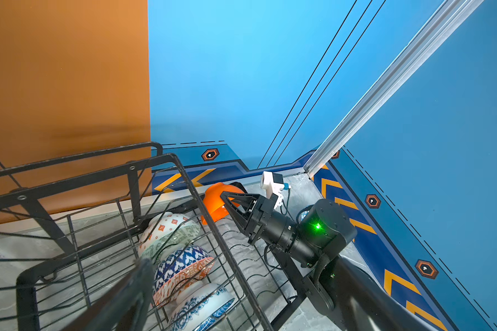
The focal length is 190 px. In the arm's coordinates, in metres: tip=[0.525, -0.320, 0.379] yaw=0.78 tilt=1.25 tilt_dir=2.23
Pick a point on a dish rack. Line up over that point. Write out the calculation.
Dish rack: at (58, 282)
Going straight down, the gripper lands at: (180, 324)
Gap right in the picture ≈ -0.203 m
Gap up in the picture ≈ 0.056 m
Picture right, in the arm's axes = (cos(yaw), sin(yaw)) = (cos(0.78), sin(0.78)) = (0.711, 0.703)
Picture up, in the arm's axes = (-sin(yaw), cos(yaw)) = (-0.703, 0.711)
Move = gap right · picture right + gap up · picture up = -0.203 · (0.711, 0.703) + 0.056 · (-0.703, 0.711) = (-0.184, -0.103) m
Target = tip + move = (0.525, -0.320) + (-0.184, -0.103) = (0.341, -0.423) m
Distance to move = √((-0.184)² + (-0.103)²) = 0.211 m
Lined up before moving (within 0.02 m)? 0.211 ≥ 0.02, so no
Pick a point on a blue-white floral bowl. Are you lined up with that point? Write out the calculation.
Blue-white floral bowl: at (210, 307)
Going straight down, the gripper lands at: (180, 324)
Gap right in the picture ≈ 0.037 m
Gap up in the picture ≈ 0.019 m
Picture right, in the arm's axes = (cos(yaw), sin(yaw)) = (cos(0.78), sin(0.78)) = (0.711, 0.703)
Picture up, in the arm's axes = (-sin(yaw), cos(yaw)) = (-0.703, 0.711)
Move = gap right · picture right + gap up · picture up = 0.037 · (0.711, 0.703) + 0.019 · (-0.703, 0.711) = (0.013, 0.040) m
Target = tip + move = (0.525, -0.320) + (0.013, 0.040) = (0.538, -0.280) m
Distance to move = √(0.013² + 0.040²) = 0.042 m
Lined up (within 0.02 m)? 0.042 ≥ 0.02, so no
